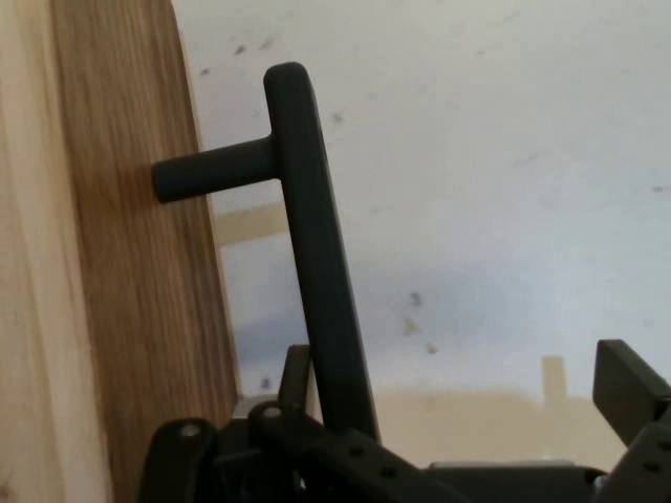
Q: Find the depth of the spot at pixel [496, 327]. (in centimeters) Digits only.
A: 24.6
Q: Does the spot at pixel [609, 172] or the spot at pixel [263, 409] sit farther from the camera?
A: spot at pixel [609, 172]
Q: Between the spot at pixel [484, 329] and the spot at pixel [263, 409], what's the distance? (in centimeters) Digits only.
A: 13.6
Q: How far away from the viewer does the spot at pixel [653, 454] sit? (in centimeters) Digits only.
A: 10.5
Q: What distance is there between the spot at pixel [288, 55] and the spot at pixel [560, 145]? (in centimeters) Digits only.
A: 12.1
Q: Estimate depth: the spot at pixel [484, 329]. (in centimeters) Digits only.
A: 24.7
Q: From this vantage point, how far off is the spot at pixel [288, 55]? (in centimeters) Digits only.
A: 27.9
